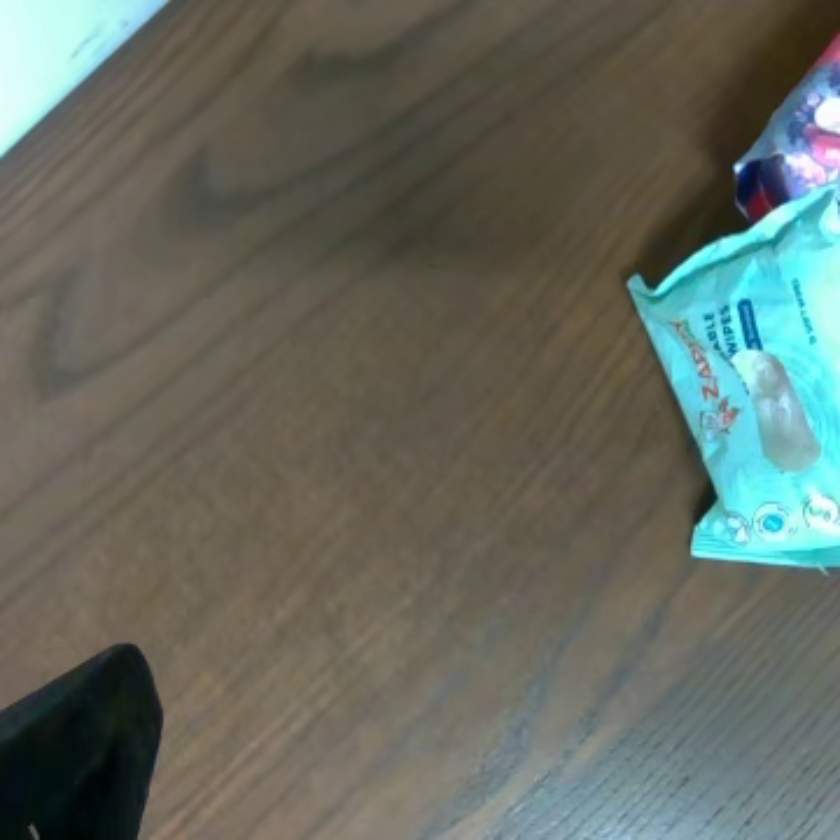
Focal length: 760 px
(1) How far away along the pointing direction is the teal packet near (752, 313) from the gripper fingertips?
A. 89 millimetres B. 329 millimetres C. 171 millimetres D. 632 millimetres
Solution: C
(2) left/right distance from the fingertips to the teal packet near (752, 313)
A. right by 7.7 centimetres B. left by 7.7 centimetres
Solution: A
